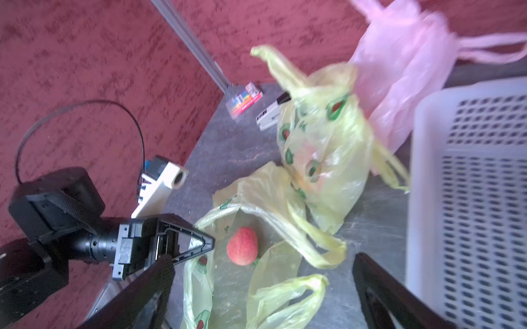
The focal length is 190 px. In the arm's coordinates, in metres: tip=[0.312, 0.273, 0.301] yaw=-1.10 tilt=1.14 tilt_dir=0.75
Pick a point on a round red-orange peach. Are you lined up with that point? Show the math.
Round red-orange peach: pixel (242, 246)
Going straight down, the gripper lands at: (348, 288)
Gap right in the picture ≈ -0.174 m
Gap up in the picture ≈ 0.064 m
Picture right, in the arm's axes = (cos(yaw), sin(yaw)) = (cos(-1.10), sin(-1.10)) = (0.454, -0.891)
Picture up, in the arm's axes = (-sin(yaw), cos(yaw)) = (0.891, 0.454)
Move = gap right × picture right + gap up × picture up = -0.174 × (0.454, -0.891) + 0.064 × (0.891, 0.454) = (-0.022, 0.184) m
Target = tip + move = (0.312, 0.273) + (-0.022, 0.184) = (0.290, 0.457) m
Length of the move = √((-0.022)² + 0.184²) = 0.185 m
Lined up (within 0.02 m)? 0.185 ≥ 0.02, so no
